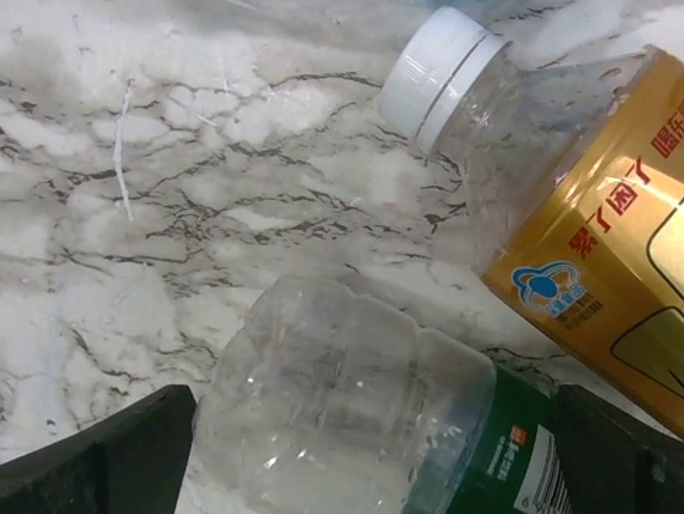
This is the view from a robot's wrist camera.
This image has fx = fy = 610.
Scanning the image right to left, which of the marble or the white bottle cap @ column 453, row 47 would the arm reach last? the marble
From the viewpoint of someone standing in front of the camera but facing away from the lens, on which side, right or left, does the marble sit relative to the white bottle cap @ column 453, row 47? left
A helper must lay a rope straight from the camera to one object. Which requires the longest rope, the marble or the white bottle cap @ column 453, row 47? the marble
